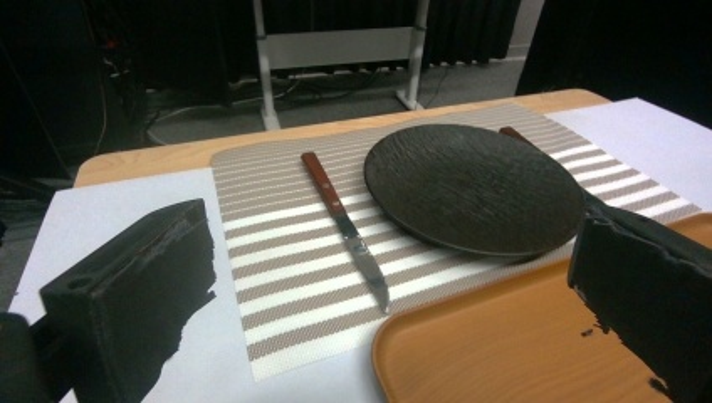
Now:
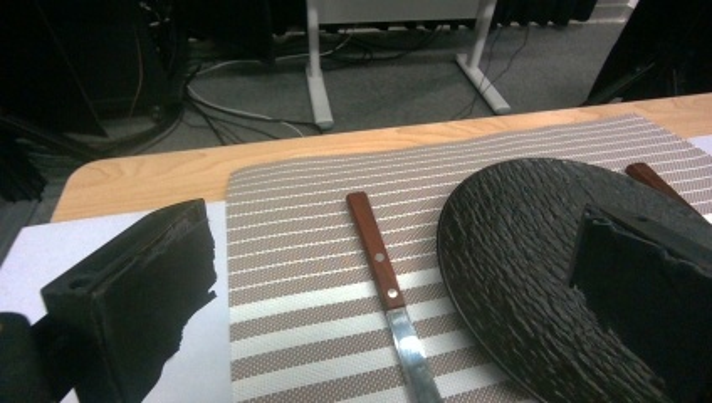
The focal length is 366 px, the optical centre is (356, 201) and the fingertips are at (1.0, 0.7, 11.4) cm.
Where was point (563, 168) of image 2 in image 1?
[452, 128]
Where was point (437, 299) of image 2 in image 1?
[368, 208]
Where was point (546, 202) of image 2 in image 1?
[441, 146]
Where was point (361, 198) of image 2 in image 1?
[312, 156]
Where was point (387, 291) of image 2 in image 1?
[332, 203]
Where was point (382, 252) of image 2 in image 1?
[327, 182]
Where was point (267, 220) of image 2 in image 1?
[244, 175]
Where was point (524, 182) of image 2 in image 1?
[425, 137]
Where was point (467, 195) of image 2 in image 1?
[385, 146]
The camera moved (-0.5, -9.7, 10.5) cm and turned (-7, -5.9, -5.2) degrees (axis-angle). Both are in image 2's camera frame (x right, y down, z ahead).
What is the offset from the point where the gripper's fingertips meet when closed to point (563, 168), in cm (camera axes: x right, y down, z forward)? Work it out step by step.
Same point in image 1: (452, 128)
Lens distortion: small
Without the rotation = (452, 128) rotated by (7, 5.9, 5.2) degrees = (506, 88)
Shift in y = 88 - 168 = -80 px
Pixels from centre = 88 - 201 = -113 px
Depth = (focal length · move down - pixels from centre · move ahead) / shift = (366 · (-9.7) - (-113) · 10.5) / (-80) = (-3550.2 - (-1186.5)) / (-80) = -2363.7 / (-80) = 29.5 cm
Right of the camera ≈ 16.9 cm
Down from the camera ≈ -2.7 cm
Offset = (right, down, depth) - fingertips = (16.9, -2.7, 29.5) - (1.0, 0.7, 11.4) = (15.9, -3.4, 18.1) cm
Between the fingers? no
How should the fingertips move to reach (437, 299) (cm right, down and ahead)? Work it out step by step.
Same point in image 1: (368, 208)
Lens distortion: small
Without the rotation = (368, 208) rotated by (7, 5.9, 5.2) degrees = (407, 166)
Shift in y = 166 - 299 = -133 px
Pixels from centre = 166 - 201 = -35 px
Depth = (focal length · move down - pixels from centre · move ahead) / shift = (366 · (-9.7) - (-35) · 10.5) / (-133) = (-3550.2 - (-367.5)) / (-133) = -3182.7 / (-133) = 23.9 cm
Right of the camera = (x - centre x) · depth / focal length = (437 - 356) · 23.9 / 366 = 5.3 cm
Down from the camera = (y - centre y) · depth / focal length = (299 - 201) · 23.9 / 366 = 6.4 cm
Offset = (right, down, depth) - fingertips = (5.3, 6.4, 23.9) - (1.0, 0.7, 11.4) = (4.3, 5.7, 12.5) cm
Between the fingers? no
